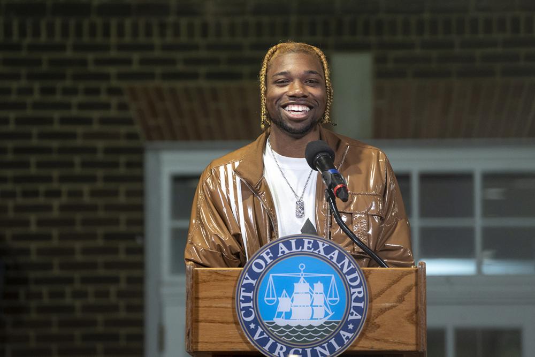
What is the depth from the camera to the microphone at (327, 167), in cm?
464.5
